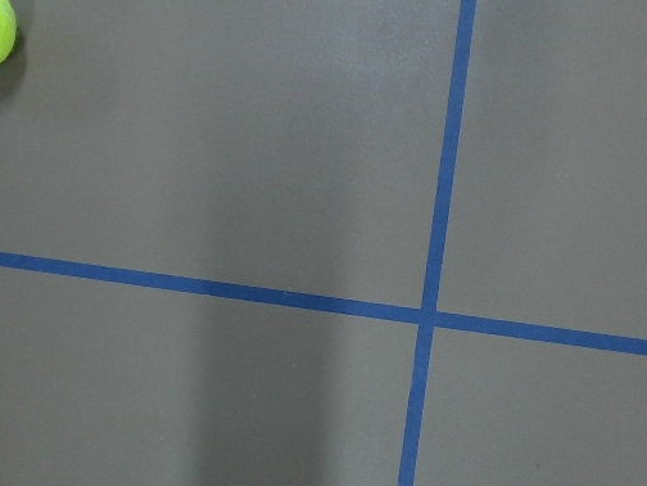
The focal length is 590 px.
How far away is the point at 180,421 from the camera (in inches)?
15.91

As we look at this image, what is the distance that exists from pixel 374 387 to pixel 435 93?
20.2 cm

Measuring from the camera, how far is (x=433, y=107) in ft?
1.310

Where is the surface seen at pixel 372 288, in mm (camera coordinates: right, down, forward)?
(33, 31, 398)

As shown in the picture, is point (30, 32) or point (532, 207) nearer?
point (532, 207)

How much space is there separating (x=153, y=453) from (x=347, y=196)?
0.721 feet

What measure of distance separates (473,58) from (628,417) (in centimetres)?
25.6

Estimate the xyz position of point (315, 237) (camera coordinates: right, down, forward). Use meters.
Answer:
(-0.006, -0.004, 0.402)

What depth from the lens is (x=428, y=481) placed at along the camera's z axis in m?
0.390

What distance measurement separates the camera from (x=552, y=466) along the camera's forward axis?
0.384 meters

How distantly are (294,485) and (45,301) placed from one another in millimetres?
214

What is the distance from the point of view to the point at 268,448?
39.9cm

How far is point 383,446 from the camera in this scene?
1.289ft

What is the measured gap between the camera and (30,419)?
1.354 feet

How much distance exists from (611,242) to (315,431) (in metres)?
0.232

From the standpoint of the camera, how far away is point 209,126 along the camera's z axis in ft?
1.349

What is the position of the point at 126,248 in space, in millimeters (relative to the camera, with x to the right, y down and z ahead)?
(-137, 4, 412)

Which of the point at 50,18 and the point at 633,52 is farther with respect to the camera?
the point at 50,18

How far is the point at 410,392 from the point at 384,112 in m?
0.189

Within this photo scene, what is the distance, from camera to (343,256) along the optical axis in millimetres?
400
